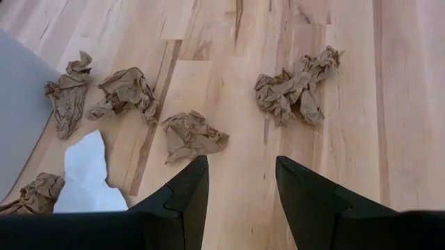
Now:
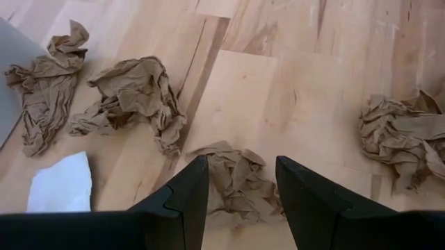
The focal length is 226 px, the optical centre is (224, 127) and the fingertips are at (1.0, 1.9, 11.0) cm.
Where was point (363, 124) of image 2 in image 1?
[256, 91]
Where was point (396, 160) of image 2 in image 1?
[273, 107]
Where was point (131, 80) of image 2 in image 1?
[123, 82]
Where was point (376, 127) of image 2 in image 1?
[262, 92]
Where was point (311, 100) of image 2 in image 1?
[232, 83]
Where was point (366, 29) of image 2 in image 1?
[262, 39]
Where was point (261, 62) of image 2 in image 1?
[202, 65]
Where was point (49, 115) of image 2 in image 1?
[71, 112]
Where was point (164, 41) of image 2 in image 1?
[141, 58]
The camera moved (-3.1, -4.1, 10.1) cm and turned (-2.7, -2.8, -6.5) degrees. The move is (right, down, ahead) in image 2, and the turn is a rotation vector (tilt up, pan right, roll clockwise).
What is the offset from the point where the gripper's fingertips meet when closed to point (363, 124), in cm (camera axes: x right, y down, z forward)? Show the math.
Same point in image 1: (256, 91)
Lens distortion: small
With the camera's turn undone = (256, 91) rotated by (2.7, 2.8, 6.5) degrees = (272, 84)
Parallax in x = 272 - 363 = -91 px
Pixels from centre = 272 - 224 = 48 px
Depth = (focal length × move right - pixels from centre × move ahead) / parallax = (226 × (-3.1) - 48 × 10.1) / (-91) = (-700.6 - 484.8) / (-91) = -1185.4 / (-91) = 13.0 cm
Right of the camera = (x - centre x) × depth / focal length = (363 - 224) × 13.0 / 226 = 8.0 cm
Down from the camera = (y - centre y) × depth / focal length = (124 - 127) × 13.0 / 226 = -0.2 cm
Offset = (right, down, depth) - fingertips = (8.0, -0.2, 13.0) - (1.0, 1.9, 11.0) = (7.0, -2.1, 2.0) cm
If I closed now, would that point be between the fingertips? no
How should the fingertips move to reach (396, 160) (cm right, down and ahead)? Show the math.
Same point in image 1: (273, 107)
Lens distortion: small
With the camera's turn undone = (273, 107) rotated by (2.7, 2.8, 6.5) degrees = (288, 102)
Parallax in x = 288 - 396 = -108 px
Pixels from centre = 288 - 224 = 64 px
Depth = (focal length × move right - pixels from centre × move ahead) / parallax = (226 × (-3.1) - 64 × 10.1) / (-108) = (-700.6 - 646.4) / (-108) = -1347 / (-108) = 12.5 cm
Right of the camera ≈ 9.7 cm
Down from the camera ≈ 1.8 cm
Offset = (right, down, depth) - fingertips = (9.7, 1.8, 12.5) - (1.0, 1.9, 11.0) = (8.7, -0.1, 1.5) cm
If I closed now, would that point be between the fingertips? no
